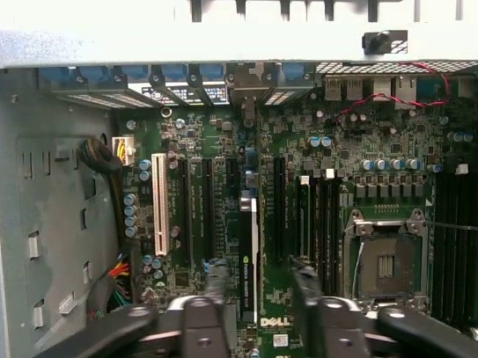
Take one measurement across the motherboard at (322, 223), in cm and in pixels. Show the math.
Physical size ≈ 26.7 cm
Opposite edges: (136, 243), (435, 212)
Size in pixels = √((435 − 136)² + (243 − 212)²) = 301 px
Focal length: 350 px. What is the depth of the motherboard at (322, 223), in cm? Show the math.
Depth = focal length × physical size / size in pixels = 350 × 26.7 / 301 = 31.0 cm
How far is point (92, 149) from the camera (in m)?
0.236
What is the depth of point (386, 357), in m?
0.091
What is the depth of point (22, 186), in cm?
17.5
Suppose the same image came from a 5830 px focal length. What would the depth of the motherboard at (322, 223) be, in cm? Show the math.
Depth = focal length × physical size / size in pixels = 5830 × 26.7 / 301 = 517.1 cm
